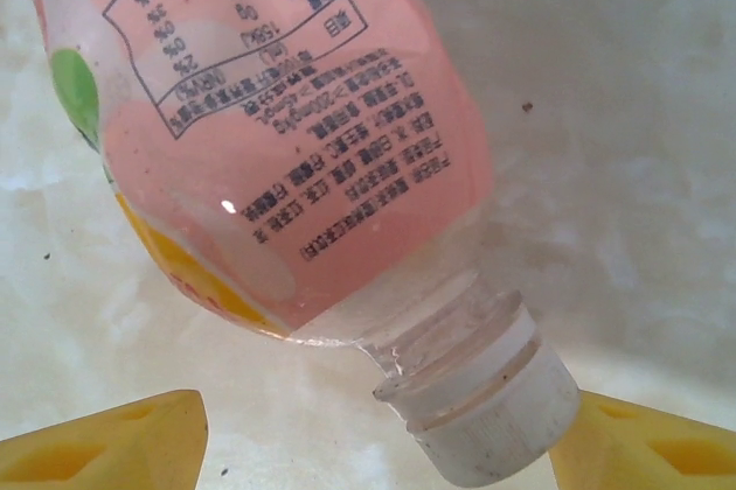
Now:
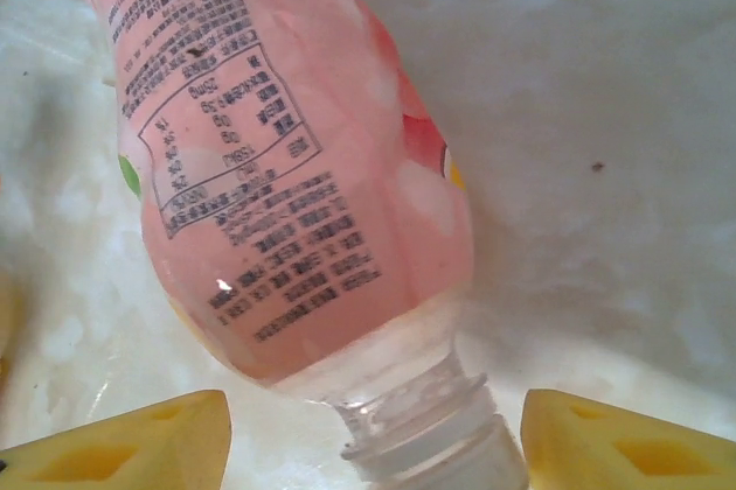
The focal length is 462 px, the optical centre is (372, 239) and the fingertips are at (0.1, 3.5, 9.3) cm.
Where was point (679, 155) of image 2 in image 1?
[599, 96]
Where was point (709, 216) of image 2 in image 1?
[625, 152]
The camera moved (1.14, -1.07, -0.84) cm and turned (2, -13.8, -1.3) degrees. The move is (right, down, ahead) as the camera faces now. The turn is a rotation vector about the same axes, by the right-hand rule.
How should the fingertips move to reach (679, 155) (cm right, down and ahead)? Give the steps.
In image 1: (599, 96)
Lens distortion: small
With the camera's turn undone = (599, 96) rotated by (-2, 13.8, 1.3) degrees = (759, 98)
Shift in x = 759 - 679 = 80 px
Pixels from centre = 759 - 372 = 387 px
Depth = (focal length * move right - pixels from centre * move ahead) / shift = (462 * 1.14 - 387 * (-0.84)) / 80 = (526.68 - (-325.08)) / 80 = 851.76 / 80 = 10.6 cm
Right of the camera = (x - centre x) * depth / focal length = (679 - 372) * 10.6 / 462 = 7.0 cm
Down from the camera = (y - centre y) * depth / focal length = (155 - 239) * 10.6 / 462 = -1.9 cm
Offset = (right, down, depth) - fingertips = (7.0, -1.9, 10.6) - (0.1, 3.5, 9.3) = (6.9, -5.4, 1.3) cm
Is that point where the fingertips would close? no
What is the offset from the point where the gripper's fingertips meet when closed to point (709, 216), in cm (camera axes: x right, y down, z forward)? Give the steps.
In image 1: (625, 152)
Lens distortion: small
With the camera's turn undone = (625, 152) rotated by (-2, 13.8, 1.3) degrees = (795, 162)
Shift in x = 795 - 709 = 86 px
Pixels from centre = 795 - 372 = 423 px
Depth = (focal length * move right - pixels from centre * move ahead) / shift = (462 * 1.14 - 423 * (-0.84)) / 86 = (526.68 - (-355.32)) / 86 = 882 / 86 = 10.3 cm
Right of the camera = (x - centre x) * depth / focal length = (709 - 372) * 10.3 / 462 = 7.5 cm
Down from the camera = (y - centre y) * depth / focal length = (216 - 239) * 10.3 / 462 = -0.5 cm
Offset = (right, down, depth) - fingertips = (7.5, -0.5, 10.3) - (0.1, 3.5, 9.3) = (7.4, -4.0, 1.0) cm
Is that point where the fingertips would close? no
